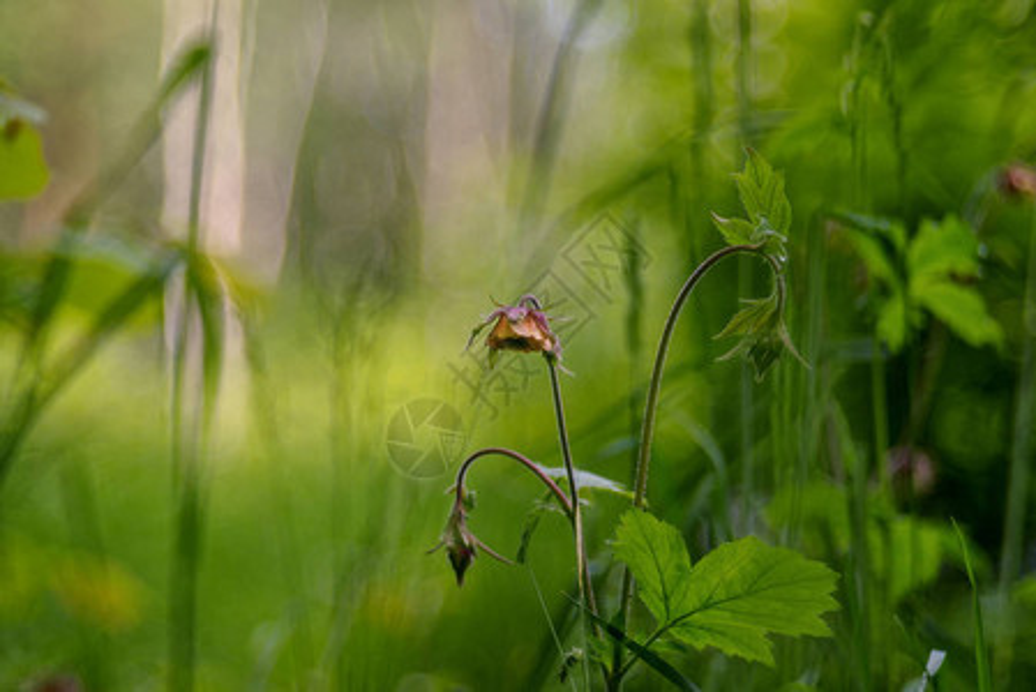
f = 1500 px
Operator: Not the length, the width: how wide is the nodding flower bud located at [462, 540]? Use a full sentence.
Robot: A grasp on the nodding flower bud located at [462, 540] requires a jaw opening of about 0.01 meters.
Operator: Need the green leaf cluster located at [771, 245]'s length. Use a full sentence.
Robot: The longest side of the green leaf cluster located at [771, 245] is approximately 0.04 meters.
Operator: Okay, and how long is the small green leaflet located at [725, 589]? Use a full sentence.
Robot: Based on the photo, the length of the small green leaflet located at [725, 589] is estimated at 0.04 meters.
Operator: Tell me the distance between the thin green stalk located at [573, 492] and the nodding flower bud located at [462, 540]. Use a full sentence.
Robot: Measured point to point, the thin green stalk located at [573, 492] and the nodding flower bud located at [462, 540] are 0.03 meters apart.
